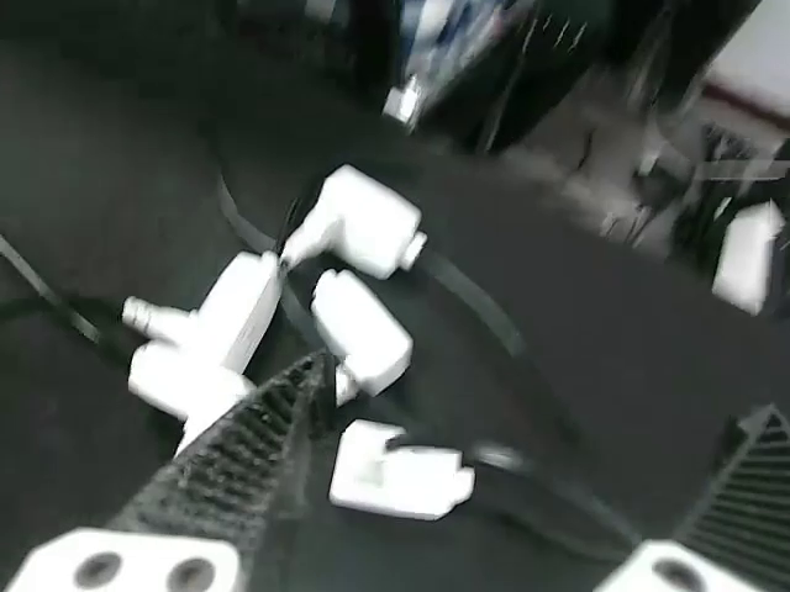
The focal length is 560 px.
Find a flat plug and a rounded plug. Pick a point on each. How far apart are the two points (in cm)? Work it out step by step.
Flat plug: at (399, 475), depth ~ 23.6 cm
Rounded plug: at (359, 329), depth ~ 24.3 cm
Offset in the image plane ~ 6.3 cm
Depth offset = 24.3 - 23.6 = 0.7 cm
Straight-line distance = sqrt(offset in the image plane**2 + depth offset**2) = sqrt(6.3**2 + 0.7**2) = 6.3 cm
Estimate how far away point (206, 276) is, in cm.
27.4
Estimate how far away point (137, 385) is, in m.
0.231
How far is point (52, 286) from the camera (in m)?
0.265
